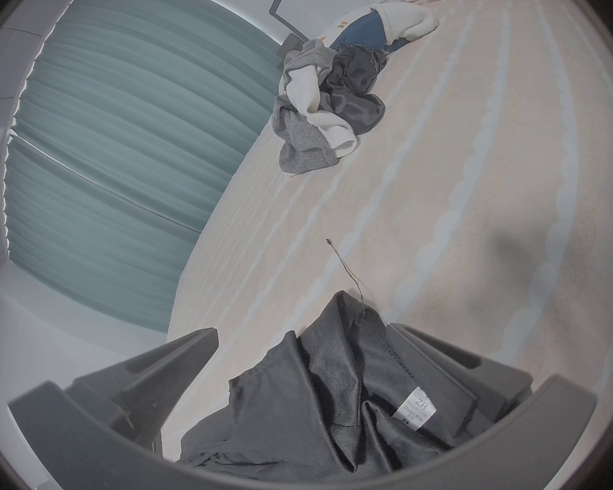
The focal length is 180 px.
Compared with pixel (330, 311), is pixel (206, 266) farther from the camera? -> Yes
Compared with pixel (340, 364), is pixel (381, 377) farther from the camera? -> No
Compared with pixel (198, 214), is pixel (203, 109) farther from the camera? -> No
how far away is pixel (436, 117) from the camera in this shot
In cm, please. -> 14.5
